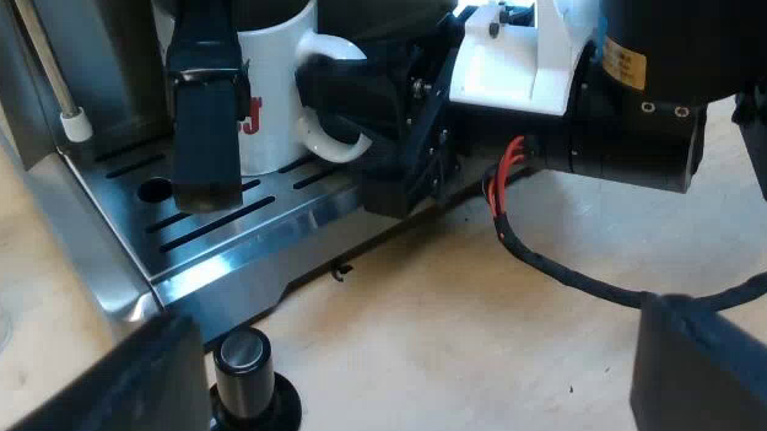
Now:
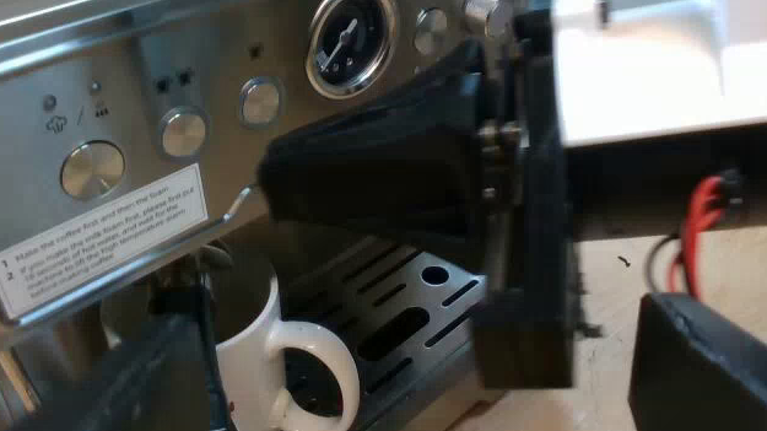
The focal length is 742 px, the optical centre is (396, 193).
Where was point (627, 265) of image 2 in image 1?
hidden
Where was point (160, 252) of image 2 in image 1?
out of view
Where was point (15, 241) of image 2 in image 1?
out of view
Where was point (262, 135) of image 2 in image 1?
out of view
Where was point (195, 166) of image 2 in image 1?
out of view
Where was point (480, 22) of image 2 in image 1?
out of view
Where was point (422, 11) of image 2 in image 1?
out of view
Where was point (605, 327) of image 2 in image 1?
hidden
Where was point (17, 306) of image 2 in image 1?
out of view
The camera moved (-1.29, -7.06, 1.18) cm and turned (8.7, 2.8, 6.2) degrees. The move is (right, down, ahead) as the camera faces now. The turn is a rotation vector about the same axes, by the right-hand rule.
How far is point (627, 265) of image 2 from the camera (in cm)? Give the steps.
In image 1: hidden, so can't triangulate
Depth ~ 59.8 cm
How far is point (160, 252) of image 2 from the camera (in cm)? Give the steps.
In image 1: out of view, so can't triangulate
Depth ~ 25.0 cm
